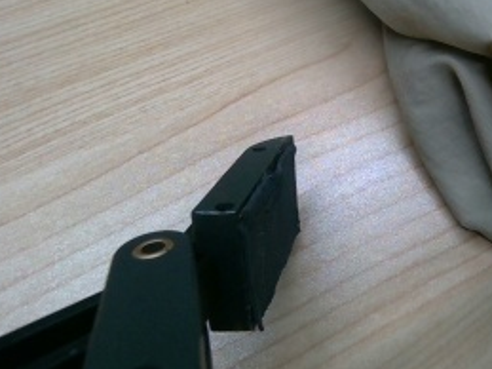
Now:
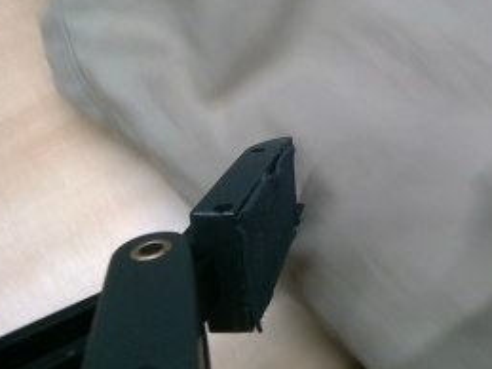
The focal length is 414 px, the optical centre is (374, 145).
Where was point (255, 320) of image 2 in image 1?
on the gripper
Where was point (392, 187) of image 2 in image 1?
out of view
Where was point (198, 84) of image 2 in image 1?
[432, 84]
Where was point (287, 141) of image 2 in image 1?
on the gripper
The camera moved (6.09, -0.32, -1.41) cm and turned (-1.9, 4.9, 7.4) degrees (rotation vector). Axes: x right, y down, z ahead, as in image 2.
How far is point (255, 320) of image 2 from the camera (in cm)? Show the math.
Match in image 1: it moves with the camera, so can't triangulate
Depth by eye ≈ 7.0 cm
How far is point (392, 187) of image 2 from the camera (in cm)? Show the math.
Match in image 1: out of view, so can't triangulate
Depth by eye ≈ 10.5 cm
